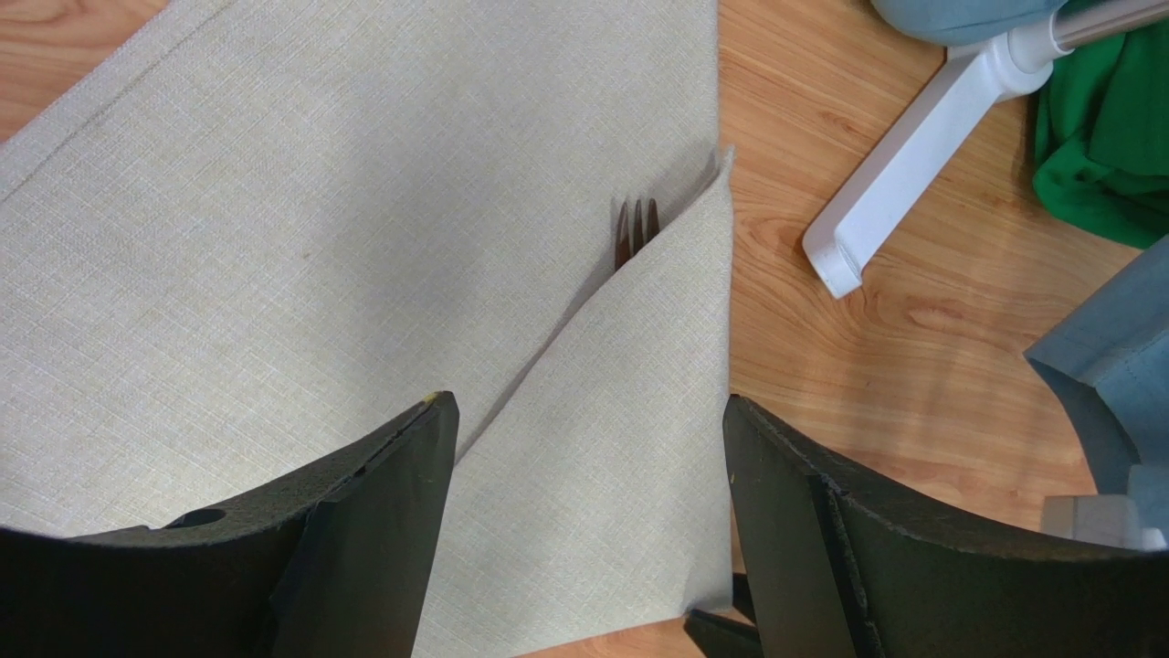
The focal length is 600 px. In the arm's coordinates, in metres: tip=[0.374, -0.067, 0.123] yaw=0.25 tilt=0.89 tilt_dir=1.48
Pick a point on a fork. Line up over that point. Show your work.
Fork: pixel (636, 228)
Going straight down, the gripper lands at: (491, 366)
Error right in the picture ≈ 0.065 m
Error up in the picture ≈ 0.062 m
Picture right, in the arm's axes = (cos(yaw), sin(yaw)) = (cos(0.25), sin(0.25)) = (0.969, 0.247)
Picture up, in the arm's axes = (-sin(yaw), cos(yaw)) = (-0.247, 0.969)
Move = error right × picture right + error up × picture up = 0.065 × (0.969, 0.247) + 0.062 × (-0.247, 0.969) = (0.048, 0.076) m
Goal = tip + move = (0.374, -0.067) + (0.048, 0.076) = (0.422, 0.009) m
Distance to move = √(0.048² + 0.076²) = 0.090 m
Lined up already (within 0.02 m)? 0.090 ≥ 0.02, so no
